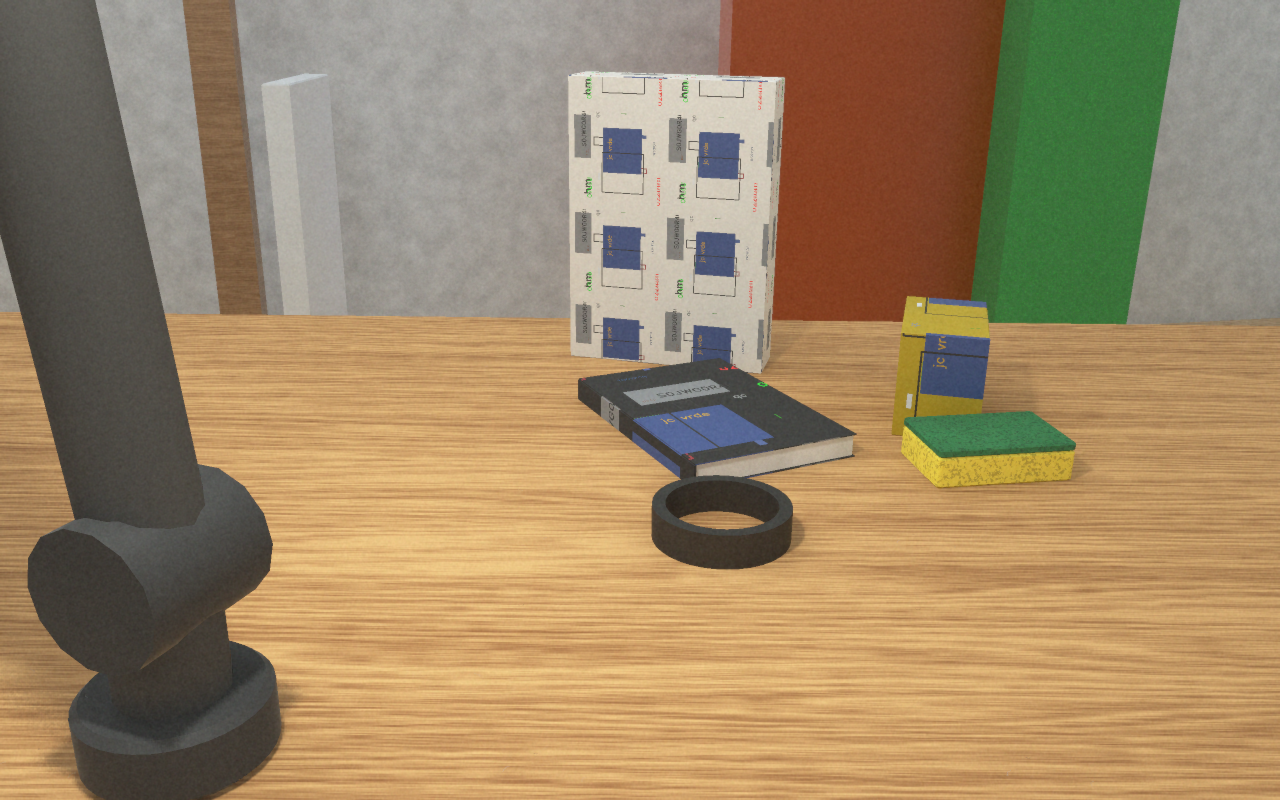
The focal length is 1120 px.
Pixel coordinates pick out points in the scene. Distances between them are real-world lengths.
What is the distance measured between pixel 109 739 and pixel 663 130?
2.338 ft

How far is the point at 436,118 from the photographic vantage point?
11.014 ft

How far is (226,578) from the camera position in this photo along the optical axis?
0.496m

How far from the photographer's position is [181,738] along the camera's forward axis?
1.602 feet

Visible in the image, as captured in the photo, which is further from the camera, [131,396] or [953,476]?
[953,476]

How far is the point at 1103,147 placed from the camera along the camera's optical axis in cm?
269.4

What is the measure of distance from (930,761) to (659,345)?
2.020 ft

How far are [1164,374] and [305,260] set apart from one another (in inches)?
90.43

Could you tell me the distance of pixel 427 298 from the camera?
3536 millimetres

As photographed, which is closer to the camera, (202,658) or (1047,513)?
(202,658)

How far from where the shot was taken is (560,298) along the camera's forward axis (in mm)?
3623

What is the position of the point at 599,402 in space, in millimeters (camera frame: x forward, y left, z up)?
(960, 35, -2)

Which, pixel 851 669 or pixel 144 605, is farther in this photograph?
pixel 851 669

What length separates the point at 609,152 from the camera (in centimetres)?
104.3

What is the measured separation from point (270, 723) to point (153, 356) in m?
0.183

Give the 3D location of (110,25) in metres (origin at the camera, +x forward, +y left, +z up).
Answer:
(3.100, 1.470, 1.040)

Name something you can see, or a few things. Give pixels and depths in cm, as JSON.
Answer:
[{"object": "sponge", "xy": [987, 449], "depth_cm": 82.4}]

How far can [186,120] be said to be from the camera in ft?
10.567
